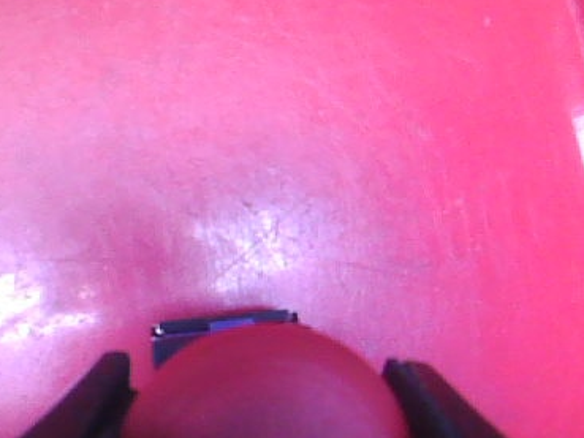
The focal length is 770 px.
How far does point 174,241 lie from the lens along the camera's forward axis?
167mm

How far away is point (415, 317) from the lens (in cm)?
17.6

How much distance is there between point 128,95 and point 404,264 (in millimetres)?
72

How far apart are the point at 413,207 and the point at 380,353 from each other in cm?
3.4

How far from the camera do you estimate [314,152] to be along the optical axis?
0.174 m

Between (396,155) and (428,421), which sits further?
(396,155)

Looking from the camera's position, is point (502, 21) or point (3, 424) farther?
point (502, 21)

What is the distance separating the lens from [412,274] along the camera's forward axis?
0.578 ft

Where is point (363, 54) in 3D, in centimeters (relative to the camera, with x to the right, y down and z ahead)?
(1.6, -3.7, 17.8)

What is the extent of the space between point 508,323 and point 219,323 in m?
0.067

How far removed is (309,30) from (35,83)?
0.200 ft

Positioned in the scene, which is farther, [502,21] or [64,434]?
[502,21]

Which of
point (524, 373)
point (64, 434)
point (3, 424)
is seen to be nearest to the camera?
point (64, 434)

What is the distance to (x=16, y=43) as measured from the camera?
16.5 cm

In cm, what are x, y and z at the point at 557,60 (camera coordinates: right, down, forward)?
(6.3, -3.7, 18.7)

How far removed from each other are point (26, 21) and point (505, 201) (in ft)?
0.373

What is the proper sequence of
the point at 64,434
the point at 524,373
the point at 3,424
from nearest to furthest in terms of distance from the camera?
the point at 64,434
the point at 3,424
the point at 524,373

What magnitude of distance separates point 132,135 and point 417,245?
68 millimetres

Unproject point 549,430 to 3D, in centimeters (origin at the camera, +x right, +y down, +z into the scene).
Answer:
(5.9, 4.8, 17.9)

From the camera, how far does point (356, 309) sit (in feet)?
0.569

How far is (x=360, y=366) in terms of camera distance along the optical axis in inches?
4.10

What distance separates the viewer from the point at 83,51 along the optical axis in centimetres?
16.7

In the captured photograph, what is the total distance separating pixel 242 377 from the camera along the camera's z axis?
0.317ft
